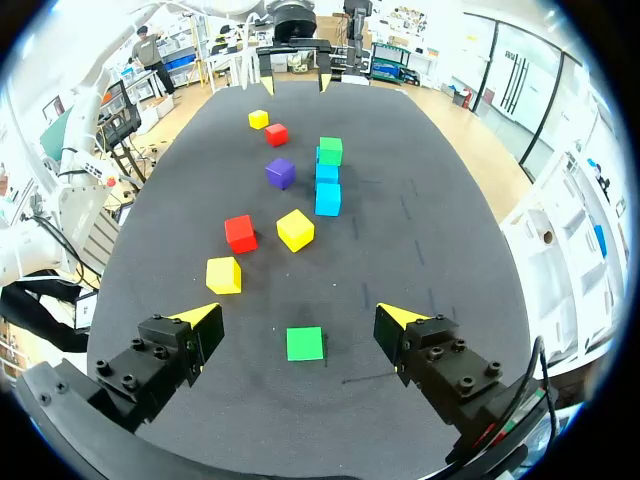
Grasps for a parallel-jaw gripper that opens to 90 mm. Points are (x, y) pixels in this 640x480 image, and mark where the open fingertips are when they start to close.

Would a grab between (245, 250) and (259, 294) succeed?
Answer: No

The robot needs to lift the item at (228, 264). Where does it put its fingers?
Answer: [[200, 278], [257, 279]]

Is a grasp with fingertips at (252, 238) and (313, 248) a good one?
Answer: No

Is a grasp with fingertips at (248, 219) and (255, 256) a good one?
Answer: Yes

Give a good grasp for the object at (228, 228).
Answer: [[223, 244], [264, 232]]

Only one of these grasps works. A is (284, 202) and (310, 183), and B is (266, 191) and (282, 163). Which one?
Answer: B

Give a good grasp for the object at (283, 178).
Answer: [[263, 168], [293, 193]]

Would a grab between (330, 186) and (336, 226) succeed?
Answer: Yes

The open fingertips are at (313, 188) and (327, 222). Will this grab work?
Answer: Yes

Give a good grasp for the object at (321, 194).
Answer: [[307, 202], [346, 205]]

